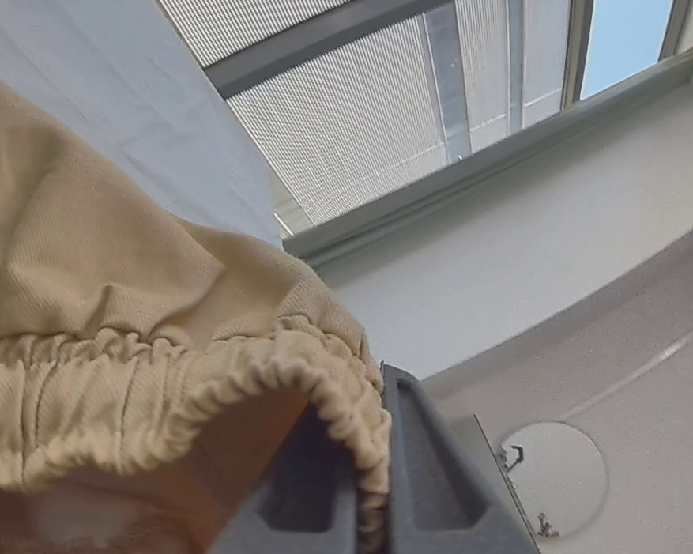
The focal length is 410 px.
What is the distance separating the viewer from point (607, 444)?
2.096 metres

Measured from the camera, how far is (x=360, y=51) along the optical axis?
53.02 inches

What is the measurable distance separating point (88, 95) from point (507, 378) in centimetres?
242.5

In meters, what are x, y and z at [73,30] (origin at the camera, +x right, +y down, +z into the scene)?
(-0.452, -0.365, 0.503)

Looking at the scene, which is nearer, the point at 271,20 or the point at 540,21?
the point at 271,20

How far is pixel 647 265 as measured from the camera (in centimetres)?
182.7

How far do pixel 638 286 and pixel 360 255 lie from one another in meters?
1.641

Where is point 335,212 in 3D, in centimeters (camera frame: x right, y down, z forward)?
(-6.0, -33.0, 212.7)

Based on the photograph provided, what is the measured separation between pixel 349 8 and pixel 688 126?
7.036 ft

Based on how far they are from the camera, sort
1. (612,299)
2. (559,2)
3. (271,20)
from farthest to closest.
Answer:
(612,299) → (559,2) → (271,20)

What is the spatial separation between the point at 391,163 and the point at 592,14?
1240mm

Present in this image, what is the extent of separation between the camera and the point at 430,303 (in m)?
1.982

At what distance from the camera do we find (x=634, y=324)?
222.6 cm

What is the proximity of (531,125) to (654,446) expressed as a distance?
1.986 metres

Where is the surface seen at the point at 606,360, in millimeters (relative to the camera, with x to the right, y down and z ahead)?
(1515, 571, 2225)

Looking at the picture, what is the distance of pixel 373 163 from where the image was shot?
6.236ft

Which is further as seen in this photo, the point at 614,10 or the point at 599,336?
the point at 599,336

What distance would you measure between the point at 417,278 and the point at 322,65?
1.121m

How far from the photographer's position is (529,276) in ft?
6.204

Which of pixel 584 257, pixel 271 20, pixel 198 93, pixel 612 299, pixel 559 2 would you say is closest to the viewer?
pixel 198 93

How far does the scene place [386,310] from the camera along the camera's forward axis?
202.8 centimetres

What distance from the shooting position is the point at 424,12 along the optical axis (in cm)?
125.6

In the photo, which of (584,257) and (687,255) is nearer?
(584,257)
